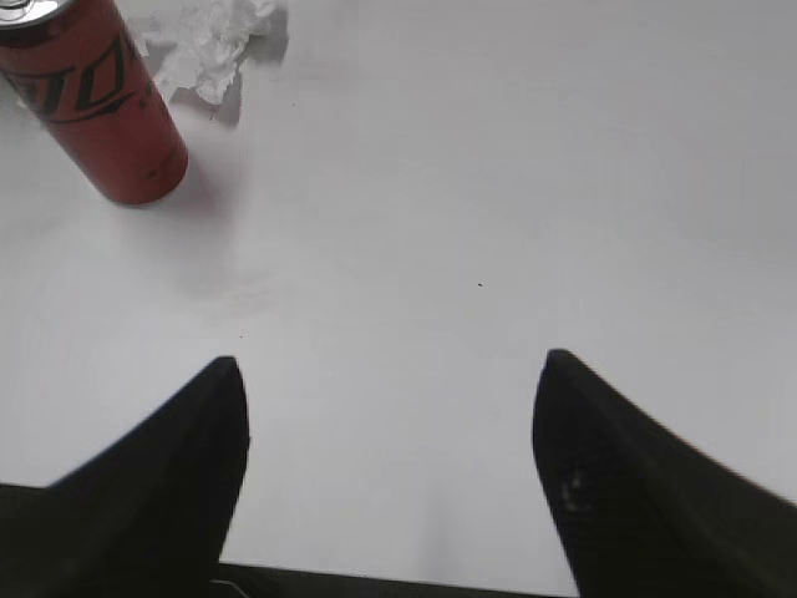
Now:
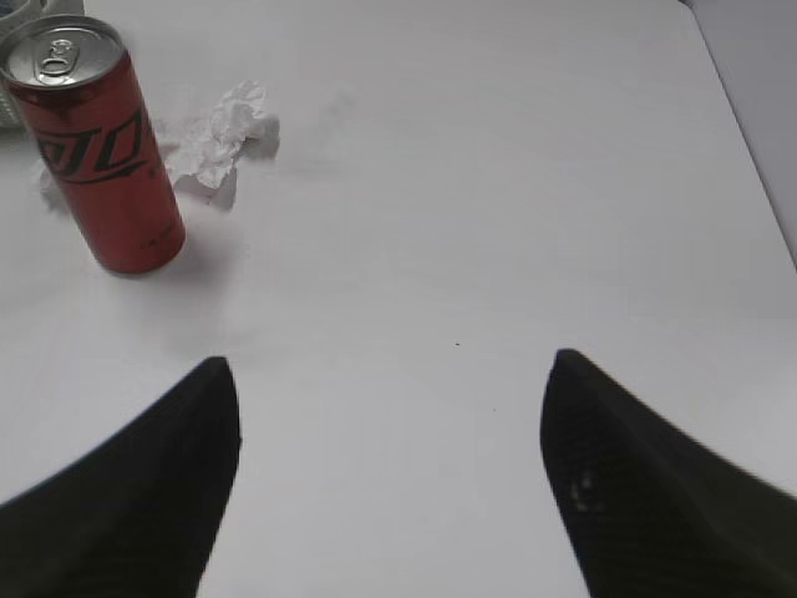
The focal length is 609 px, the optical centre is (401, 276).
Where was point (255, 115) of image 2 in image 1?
[258, 11]
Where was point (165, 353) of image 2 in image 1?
[175, 293]
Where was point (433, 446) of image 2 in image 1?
[452, 395]
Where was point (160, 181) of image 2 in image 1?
[152, 110]
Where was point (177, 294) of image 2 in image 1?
[184, 227]
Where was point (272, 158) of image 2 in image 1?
[280, 60]
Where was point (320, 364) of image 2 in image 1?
[336, 306]
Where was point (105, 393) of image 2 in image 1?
[118, 335]
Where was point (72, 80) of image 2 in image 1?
[34, 14]
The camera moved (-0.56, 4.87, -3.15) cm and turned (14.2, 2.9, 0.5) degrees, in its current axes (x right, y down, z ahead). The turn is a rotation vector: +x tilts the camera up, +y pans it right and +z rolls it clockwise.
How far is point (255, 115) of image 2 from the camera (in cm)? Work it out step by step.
Same point in image 1: (258, 11)
Lens distortion: small
Without the rotation = (258, 11) rotated by (-14.2, -2.9, -0.5) degrees = (235, 175)
Parallax in y = 175 - 115 = 60 px
Pixels from centre = 175 - 276 = -101 px
Depth = (focal length * move down - pixels from centre * move ahead) / parallax = (609 * 4.87 - (-101) * (-3.15)) / 60 = (2965.83 - 318.15) / 60 = 2647.68 / 60 = 44.1 cm
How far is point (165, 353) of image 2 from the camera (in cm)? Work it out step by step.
Same point in image 1: (175, 293)
Lens distortion: small
Without the rotation = (175, 293) rotated by (-14.2, -2.9, -0.5) degrees = (130, 453)
Parallax in y = 453 - 353 = 100 px
Pixels from centre = 453 - 276 = 177 px
Depth = (focal length * move down - pixels from centre * move ahead) / parallax = (609 * 4.87 - 177 * (-3.15)) / 100 = (2965.83 - (-557.55)) / 100 = 3523.38 / 100 = 35.2 cm
